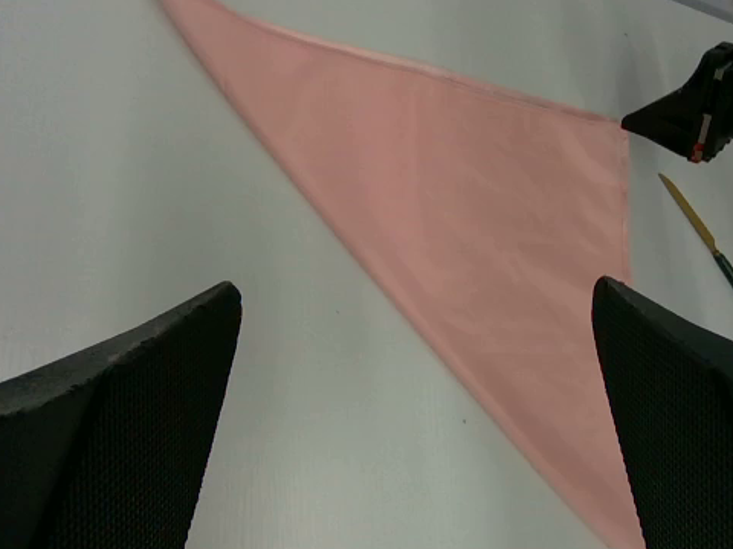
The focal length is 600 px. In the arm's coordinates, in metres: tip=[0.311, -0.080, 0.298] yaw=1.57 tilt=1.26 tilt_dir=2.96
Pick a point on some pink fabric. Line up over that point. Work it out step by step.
Pink fabric: at (477, 197)
Spot straight below the gripper: (200, 366)
Gap right in the image ~ 0.221 m
Gap up in the image ~ 0.155 m
Image right, in the arm's axes = (cos(yaw), sin(yaw)) = (cos(1.57), sin(1.57)) = (0.001, 1.000)
Image up, in the arm's axes = (-sin(yaw), cos(yaw)) = (-1.000, 0.001)
Move = gap right * image right + gap up * image up = 0.221 * (0.001, 1.000) + 0.155 * (-1.000, 0.001) = (-0.155, 0.221) m
Target = tip + move = (0.311, -0.080) + (-0.155, 0.221) = (0.156, 0.141) m
Distance to move = sqrt((-0.155)**2 + 0.221**2) = 0.270 m
Lined up before moving (within 0.02 m)? 0.270 >= 0.02, so no
